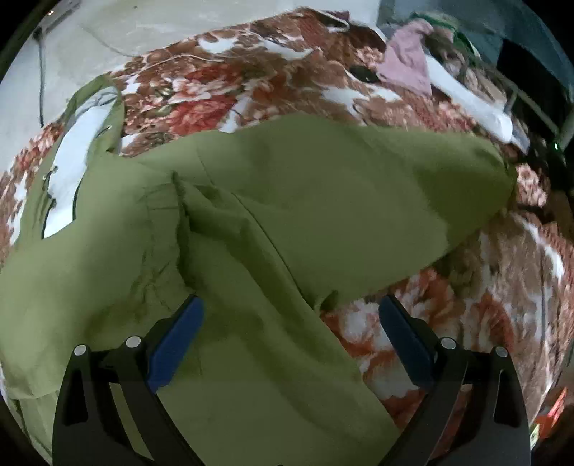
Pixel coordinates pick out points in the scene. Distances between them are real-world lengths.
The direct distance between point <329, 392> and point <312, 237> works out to 13.8 centimeters.
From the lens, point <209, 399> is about 13.5 centimeters away.
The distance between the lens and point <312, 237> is 20.3 centimeters.
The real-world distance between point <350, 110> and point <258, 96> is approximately 17.3 centimeters.
